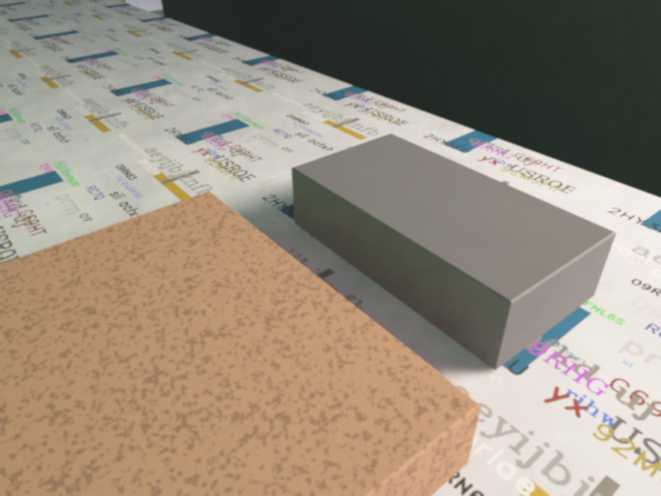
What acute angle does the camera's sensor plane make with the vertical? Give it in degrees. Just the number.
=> 35
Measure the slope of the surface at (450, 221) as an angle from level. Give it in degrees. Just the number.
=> 0
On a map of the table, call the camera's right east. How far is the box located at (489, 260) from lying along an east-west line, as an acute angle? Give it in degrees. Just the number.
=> 52
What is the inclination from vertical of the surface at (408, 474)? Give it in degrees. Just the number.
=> 0
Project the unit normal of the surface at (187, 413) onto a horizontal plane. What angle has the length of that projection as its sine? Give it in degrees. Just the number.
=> 0
